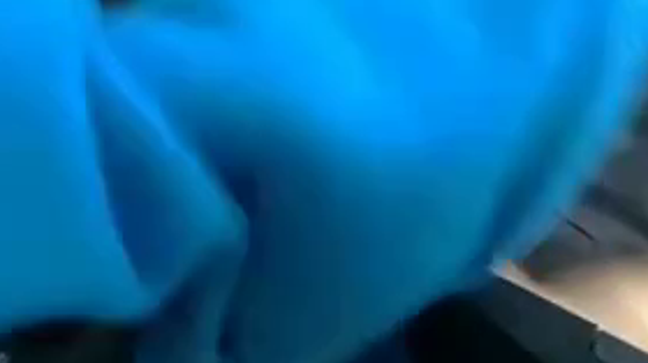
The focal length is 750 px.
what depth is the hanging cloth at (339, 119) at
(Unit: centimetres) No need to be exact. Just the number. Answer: 8
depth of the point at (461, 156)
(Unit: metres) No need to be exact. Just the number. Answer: 0.08
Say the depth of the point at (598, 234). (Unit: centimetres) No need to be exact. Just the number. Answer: 45
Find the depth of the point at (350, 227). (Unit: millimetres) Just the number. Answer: 82
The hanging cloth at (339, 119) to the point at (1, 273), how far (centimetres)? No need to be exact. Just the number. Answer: 4
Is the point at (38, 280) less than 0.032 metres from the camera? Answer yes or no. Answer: No.
